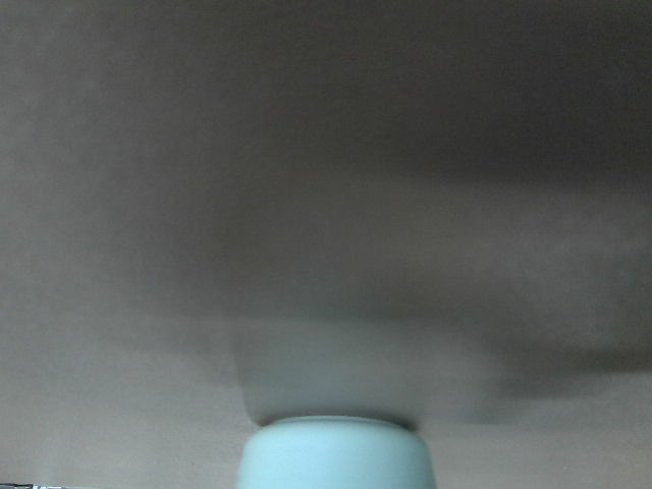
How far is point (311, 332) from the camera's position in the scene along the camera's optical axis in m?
0.08

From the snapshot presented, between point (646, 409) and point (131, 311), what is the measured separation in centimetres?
11.7

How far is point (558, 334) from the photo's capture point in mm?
74

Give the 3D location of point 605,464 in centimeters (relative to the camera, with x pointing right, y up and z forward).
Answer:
(11.4, -8.9, 19.3)

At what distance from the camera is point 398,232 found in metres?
0.05

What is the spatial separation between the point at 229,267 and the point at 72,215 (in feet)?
0.06

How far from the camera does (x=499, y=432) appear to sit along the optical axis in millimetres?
143

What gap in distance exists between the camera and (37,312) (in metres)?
0.07

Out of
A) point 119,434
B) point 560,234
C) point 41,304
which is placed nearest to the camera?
point 560,234

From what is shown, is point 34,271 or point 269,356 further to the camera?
point 269,356

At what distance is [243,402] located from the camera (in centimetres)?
12.3

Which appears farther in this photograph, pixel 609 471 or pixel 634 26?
pixel 609 471

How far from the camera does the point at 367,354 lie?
3.38 inches

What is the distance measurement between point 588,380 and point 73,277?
0.310 ft

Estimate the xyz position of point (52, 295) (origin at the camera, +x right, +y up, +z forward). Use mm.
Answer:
(-40, -7, 69)

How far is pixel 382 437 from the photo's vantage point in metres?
0.12

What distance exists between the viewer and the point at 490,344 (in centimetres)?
7.9

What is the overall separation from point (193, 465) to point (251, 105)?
0.26 meters

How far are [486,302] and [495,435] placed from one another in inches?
4.03

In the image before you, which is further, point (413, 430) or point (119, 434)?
point (119, 434)

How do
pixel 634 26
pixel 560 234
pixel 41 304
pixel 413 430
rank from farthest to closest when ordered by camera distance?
pixel 413 430 > pixel 41 304 > pixel 560 234 > pixel 634 26

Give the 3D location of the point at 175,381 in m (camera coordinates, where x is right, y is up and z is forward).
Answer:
(-0.034, -0.030, 0.106)

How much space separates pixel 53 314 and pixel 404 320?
0.181ft
